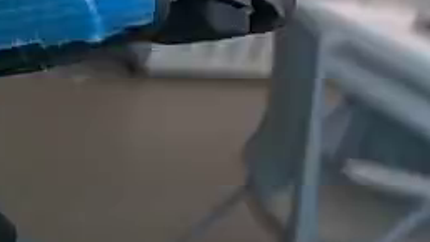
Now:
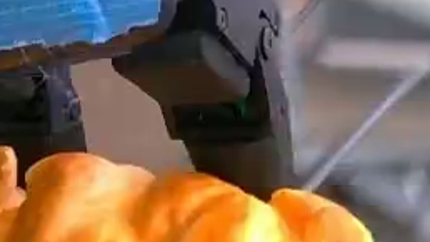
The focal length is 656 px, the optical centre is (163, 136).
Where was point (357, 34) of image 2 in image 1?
[378, 150]
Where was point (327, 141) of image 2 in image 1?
out of view
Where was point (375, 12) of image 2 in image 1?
[400, 133]
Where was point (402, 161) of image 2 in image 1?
out of view
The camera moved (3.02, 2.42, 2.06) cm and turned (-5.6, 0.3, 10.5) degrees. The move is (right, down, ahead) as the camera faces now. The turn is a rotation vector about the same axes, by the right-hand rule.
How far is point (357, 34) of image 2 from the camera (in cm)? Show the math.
Same point in image 1: (378, 150)
Lens distortion: small
Corrected for the turn = (378, 150) rotated by (5.6, -0.3, -10.5) degrees = (368, 47)
Shift in y = 47 − 34 = 13 px
Pixels from centre = 47 − 136 = -89 px
Depth = (focal length × move down − pixels from centre × move ahead) / shift = (656 × 2.42 − (-89) × 2.06) / 13 = (1587.52 − (-183.34)) / 13 = 1770.86 / 13 = 136.2 cm
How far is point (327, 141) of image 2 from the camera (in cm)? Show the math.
Same point in image 1: out of view, so can't triangulate
Depth ≈ 102.3 cm
